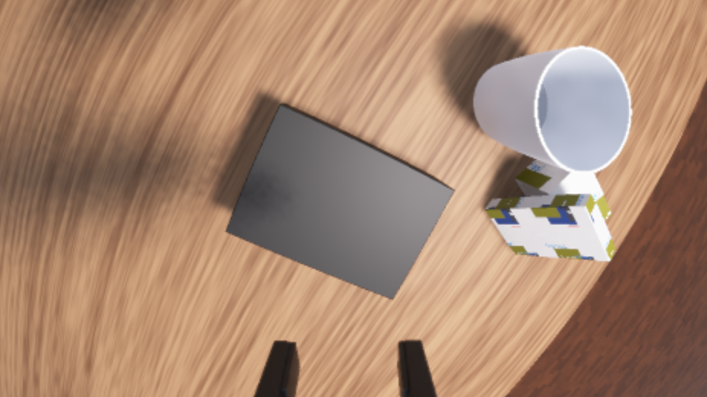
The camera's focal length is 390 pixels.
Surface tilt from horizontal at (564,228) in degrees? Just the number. 64
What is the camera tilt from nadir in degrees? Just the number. 15
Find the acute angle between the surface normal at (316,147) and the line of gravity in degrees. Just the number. 0
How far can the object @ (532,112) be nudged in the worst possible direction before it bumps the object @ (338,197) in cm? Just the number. 4.9
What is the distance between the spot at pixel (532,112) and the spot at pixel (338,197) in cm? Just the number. 12.2
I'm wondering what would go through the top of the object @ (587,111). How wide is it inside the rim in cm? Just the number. 7.1
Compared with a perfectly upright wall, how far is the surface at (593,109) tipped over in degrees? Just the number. 2
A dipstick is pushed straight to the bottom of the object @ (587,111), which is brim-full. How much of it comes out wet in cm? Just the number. 9.0
